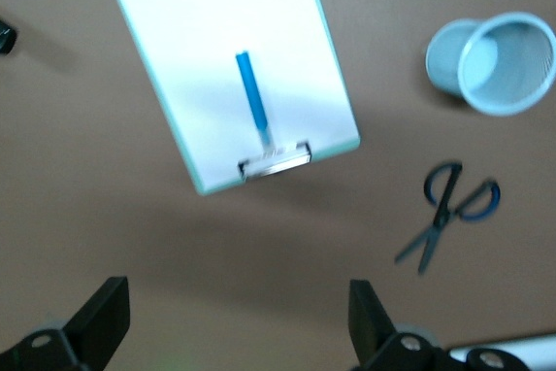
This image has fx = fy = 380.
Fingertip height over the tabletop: 322 millimetres.
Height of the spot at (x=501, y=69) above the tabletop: 25 millimetres.
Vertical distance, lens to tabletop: 462 millimetres.
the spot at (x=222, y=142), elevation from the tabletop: 0 millimetres.
